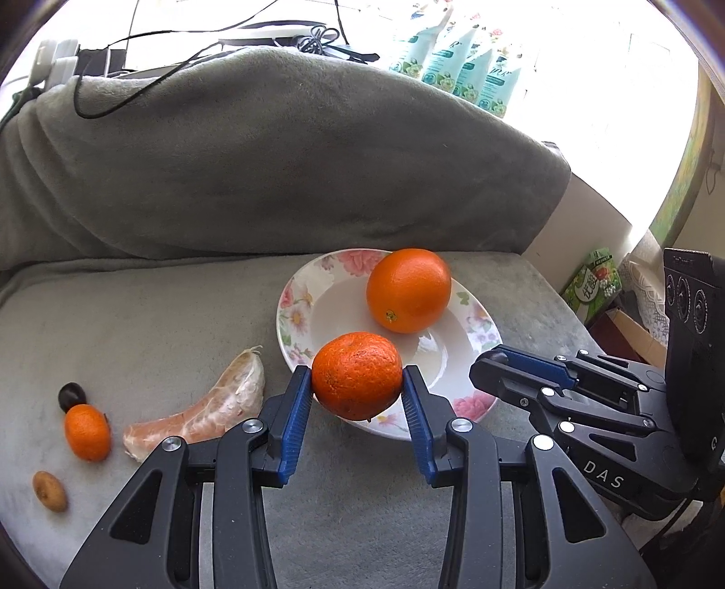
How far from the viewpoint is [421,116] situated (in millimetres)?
211

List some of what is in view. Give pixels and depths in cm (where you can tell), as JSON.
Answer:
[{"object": "plate", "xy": [290, 313], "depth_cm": 18.8}, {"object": "held tangerine", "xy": [357, 375], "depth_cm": 10.3}, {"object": "small brown fruit", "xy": [50, 492]}]

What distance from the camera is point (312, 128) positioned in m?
0.185

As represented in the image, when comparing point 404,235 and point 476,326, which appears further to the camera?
point 404,235

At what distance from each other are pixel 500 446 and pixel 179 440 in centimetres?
9.8

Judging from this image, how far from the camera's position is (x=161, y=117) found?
12.6 centimetres

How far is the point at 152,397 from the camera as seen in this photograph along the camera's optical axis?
0.141 meters

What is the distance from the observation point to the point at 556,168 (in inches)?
11.73

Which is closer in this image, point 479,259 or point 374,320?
point 374,320

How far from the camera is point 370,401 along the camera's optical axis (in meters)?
0.103

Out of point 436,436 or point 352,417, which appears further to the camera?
point 352,417

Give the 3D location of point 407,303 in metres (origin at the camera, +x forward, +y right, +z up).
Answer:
(0.193, 0.035, -0.001)

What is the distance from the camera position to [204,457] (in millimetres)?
64

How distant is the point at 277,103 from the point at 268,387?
0.202 m

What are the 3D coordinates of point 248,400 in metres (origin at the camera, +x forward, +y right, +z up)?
(0.142, -0.062, -0.056)

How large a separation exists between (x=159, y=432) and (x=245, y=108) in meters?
0.216

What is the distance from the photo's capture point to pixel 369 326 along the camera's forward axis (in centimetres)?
22.5

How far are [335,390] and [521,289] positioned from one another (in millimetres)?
338
